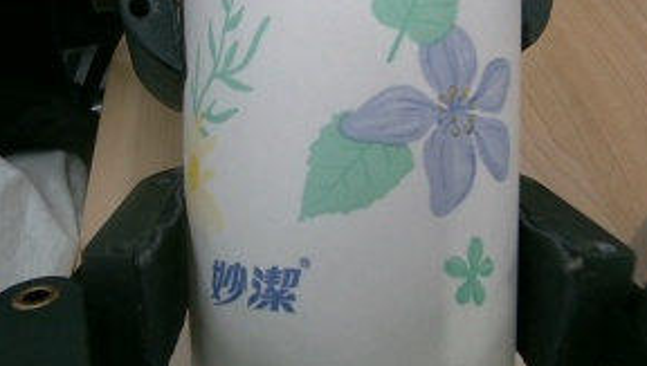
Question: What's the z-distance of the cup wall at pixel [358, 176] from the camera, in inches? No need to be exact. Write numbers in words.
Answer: three inches

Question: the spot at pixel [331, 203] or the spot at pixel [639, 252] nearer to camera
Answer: the spot at pixel [331, 203]

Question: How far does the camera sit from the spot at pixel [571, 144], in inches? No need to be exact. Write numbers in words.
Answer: ten inches

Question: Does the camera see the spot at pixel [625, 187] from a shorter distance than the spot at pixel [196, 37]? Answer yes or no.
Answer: no

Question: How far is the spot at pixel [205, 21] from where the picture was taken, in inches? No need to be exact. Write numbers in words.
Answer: three inches

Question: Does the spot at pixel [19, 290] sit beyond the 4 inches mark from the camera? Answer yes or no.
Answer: no

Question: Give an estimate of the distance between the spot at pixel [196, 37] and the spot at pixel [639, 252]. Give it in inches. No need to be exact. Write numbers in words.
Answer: six inches

